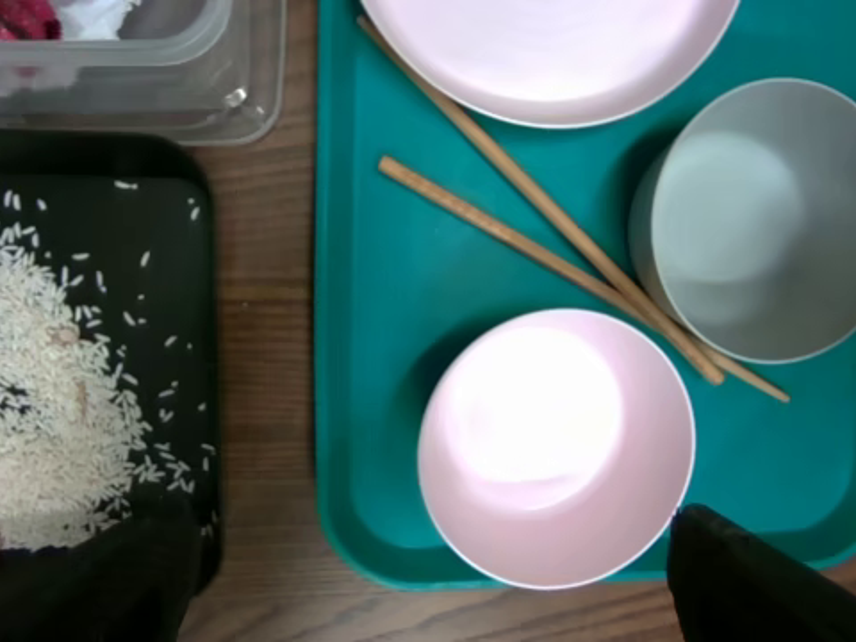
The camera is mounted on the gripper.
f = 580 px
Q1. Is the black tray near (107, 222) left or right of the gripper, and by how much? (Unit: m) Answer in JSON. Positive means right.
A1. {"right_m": -0.144}

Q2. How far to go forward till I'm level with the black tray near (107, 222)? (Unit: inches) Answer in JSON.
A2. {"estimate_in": 6.9}

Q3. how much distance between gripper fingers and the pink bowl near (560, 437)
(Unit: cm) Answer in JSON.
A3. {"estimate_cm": 20.2}

